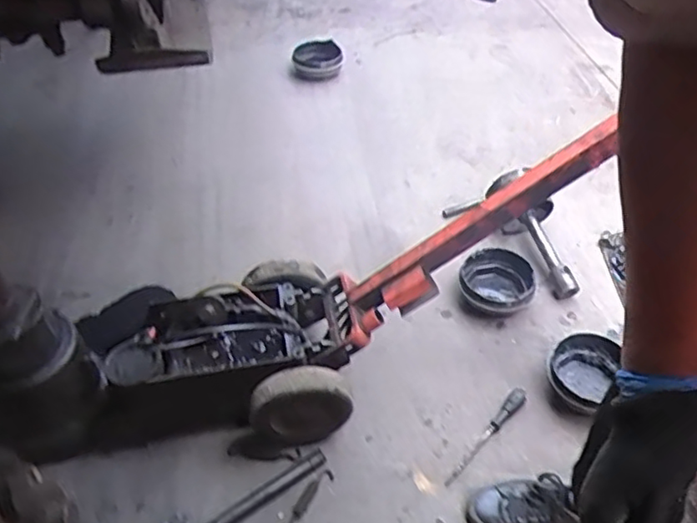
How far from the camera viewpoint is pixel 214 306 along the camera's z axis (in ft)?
3.477

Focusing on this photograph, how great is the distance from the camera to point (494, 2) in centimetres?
227.7

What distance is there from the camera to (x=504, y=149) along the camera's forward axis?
1709mm

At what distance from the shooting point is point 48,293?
1.323m

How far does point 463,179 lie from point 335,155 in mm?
359

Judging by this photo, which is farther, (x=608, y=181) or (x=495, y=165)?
(x=495, y=165)

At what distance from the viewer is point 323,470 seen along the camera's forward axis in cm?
103.6

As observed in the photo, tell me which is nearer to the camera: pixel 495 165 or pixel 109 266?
pixel 109 266

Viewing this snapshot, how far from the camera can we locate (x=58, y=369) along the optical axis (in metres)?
0.978

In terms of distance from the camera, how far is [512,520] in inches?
36.75

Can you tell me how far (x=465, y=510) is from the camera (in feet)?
3.230

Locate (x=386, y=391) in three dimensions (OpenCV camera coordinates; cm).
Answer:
(7.3, 24.5, 114.3)

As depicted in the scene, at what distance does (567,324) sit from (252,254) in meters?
0.750

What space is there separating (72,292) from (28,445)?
14.31 inches

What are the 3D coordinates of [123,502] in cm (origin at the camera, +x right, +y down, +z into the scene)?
(-37.3, 40.1, 103.8)

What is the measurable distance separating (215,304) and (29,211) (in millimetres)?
615

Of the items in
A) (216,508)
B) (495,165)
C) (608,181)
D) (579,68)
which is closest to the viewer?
(216,508)

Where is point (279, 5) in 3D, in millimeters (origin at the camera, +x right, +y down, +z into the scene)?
(-255, -951, 2280)

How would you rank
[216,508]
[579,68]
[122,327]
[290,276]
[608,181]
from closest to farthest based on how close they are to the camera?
1. [216,508]
2. [290,276]
3. [122,327]
4. [608,181]
5. [579,68]

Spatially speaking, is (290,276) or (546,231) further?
(546,231)

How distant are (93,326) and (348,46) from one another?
4.129 feet

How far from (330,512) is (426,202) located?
32.03 inches

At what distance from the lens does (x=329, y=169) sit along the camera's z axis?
1644 mm
